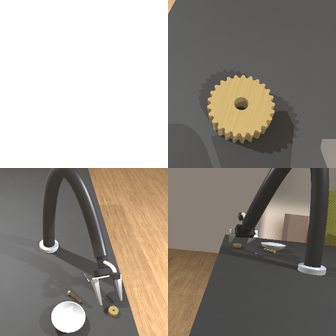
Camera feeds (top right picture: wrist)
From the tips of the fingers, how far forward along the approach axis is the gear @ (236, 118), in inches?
~0.8 in
